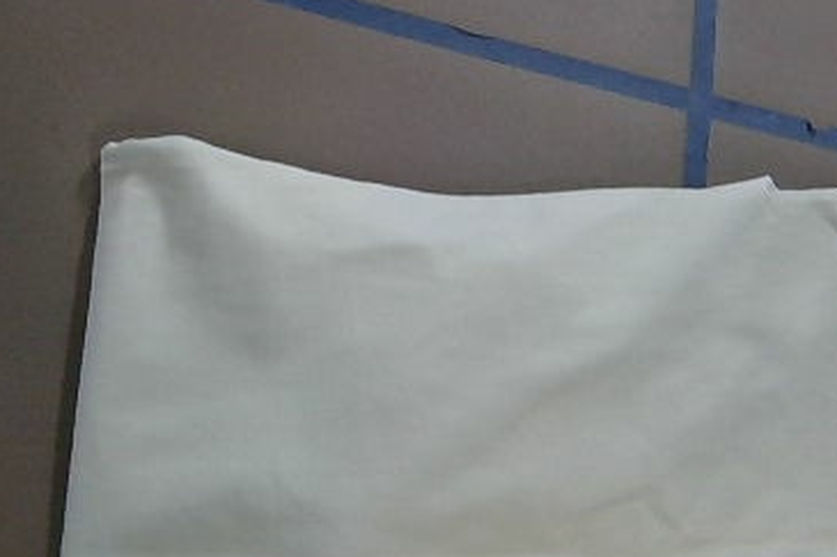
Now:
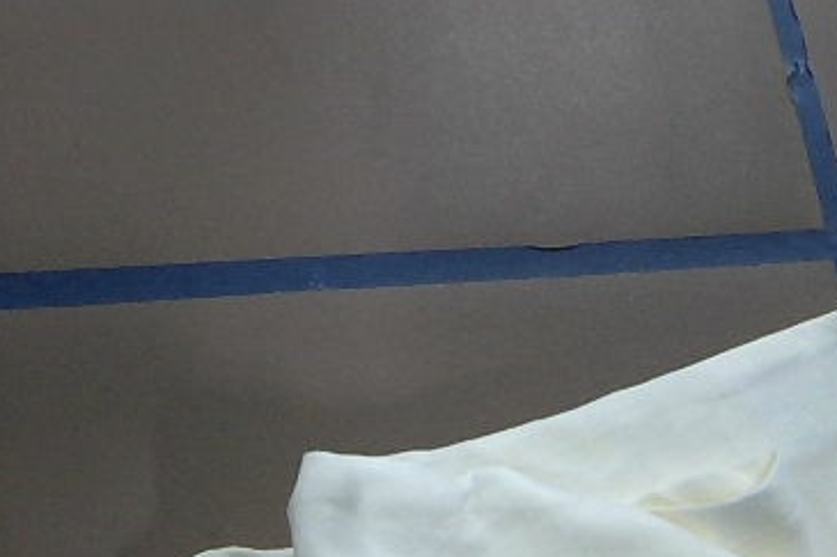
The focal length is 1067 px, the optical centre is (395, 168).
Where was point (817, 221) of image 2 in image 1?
[684, 80]
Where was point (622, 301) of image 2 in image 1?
[513, 87]
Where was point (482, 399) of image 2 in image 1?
[383, 119]
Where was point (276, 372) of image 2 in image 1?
[235, 51]
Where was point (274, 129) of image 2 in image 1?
out of view
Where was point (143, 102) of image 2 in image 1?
out of view
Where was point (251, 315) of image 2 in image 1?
[228, 6]
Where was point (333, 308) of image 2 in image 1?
[291, 21]
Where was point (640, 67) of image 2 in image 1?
out of view
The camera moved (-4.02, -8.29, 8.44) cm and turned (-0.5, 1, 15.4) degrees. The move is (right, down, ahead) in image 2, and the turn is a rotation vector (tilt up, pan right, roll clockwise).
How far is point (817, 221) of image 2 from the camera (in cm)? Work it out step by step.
Same point in image 1: (684, 80)
Lens distortion: small
Without the rotation = (684, 80) rotated by (0.5, -1, -15.4) degrees = (630, 0)
Disparity in y = 0 - 221 = -221 px
Pixels from centre = 0 - 168 = -168 px
Depth = (focal length × move down - pixels from centre × move ahead) / disparity = (1067 × (-8.29) - (-168) × 8.44) / (-221) = (-8845.43 - (-1417.92)) / (-221) = -7427.51 / (-221) = 33.6 cm
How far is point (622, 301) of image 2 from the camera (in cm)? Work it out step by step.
Same point in image 1: (513, 87)
Lens distortion: small
Without the rotation = (513, 87) rotated by (0.5, -1, -15.4) degrees = (468, 52)
Disparity in y = 52 - 301 = -249 px
Pixels from centre = 52 - 168 = -116 px
Depth = (focal length × move down - pixels from centre × move ahead) / disparity = (1067 × (-8.29) - (-116) × 8.44) / (-249) = (-8845.43 - (-979.04)) / (-249) = -7866.39 / (-249) = 31.6 cm
